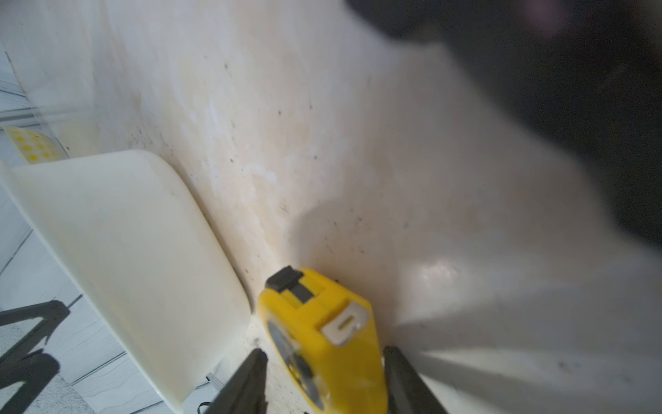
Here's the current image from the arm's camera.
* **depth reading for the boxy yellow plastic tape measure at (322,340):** 67 millimetres.
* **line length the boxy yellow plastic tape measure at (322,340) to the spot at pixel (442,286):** 38 millimetres.
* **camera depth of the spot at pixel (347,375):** 68 millimetres.
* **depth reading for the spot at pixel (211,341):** 141 millimetres.
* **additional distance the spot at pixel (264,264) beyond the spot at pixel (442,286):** 69 millimetres.
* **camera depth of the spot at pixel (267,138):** 85 millimetres.
